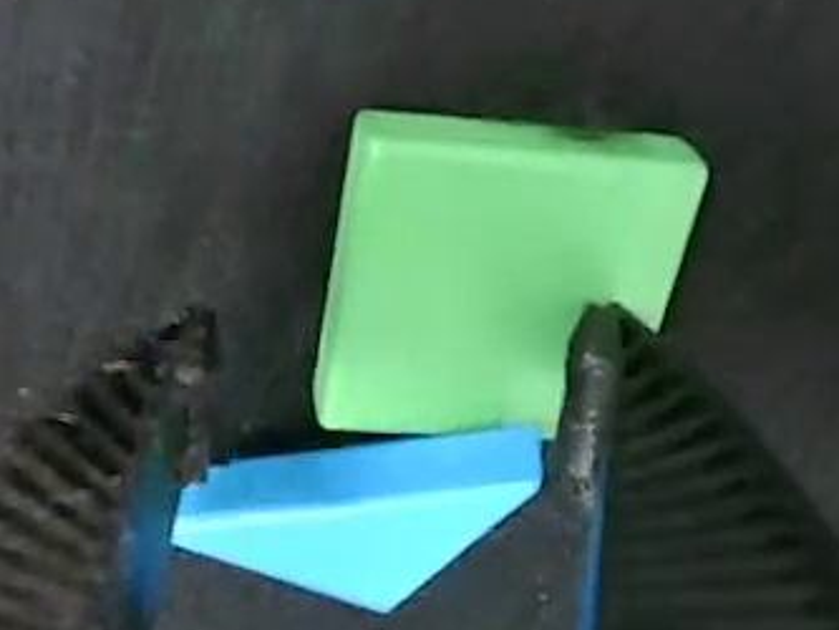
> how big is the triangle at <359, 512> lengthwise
38 millimeters
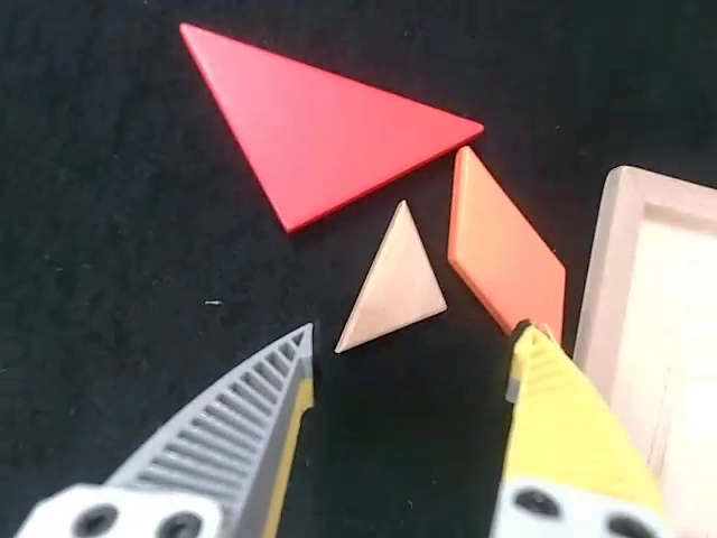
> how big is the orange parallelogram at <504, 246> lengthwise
54 millimeters
